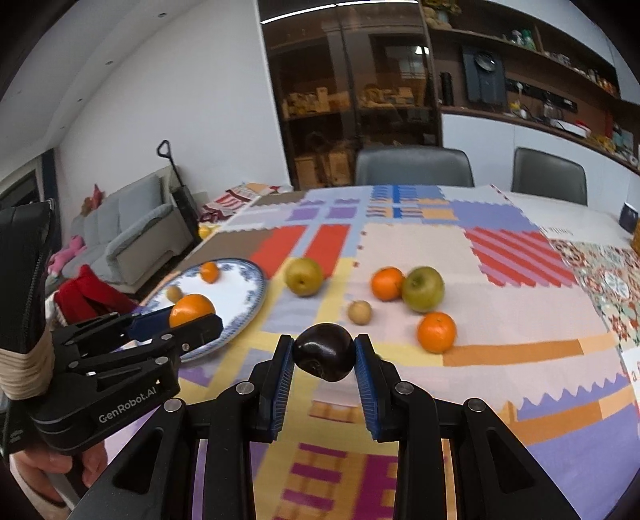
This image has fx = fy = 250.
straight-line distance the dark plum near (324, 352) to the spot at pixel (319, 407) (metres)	0.118
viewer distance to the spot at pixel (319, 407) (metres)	0.193
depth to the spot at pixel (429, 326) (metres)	0.210
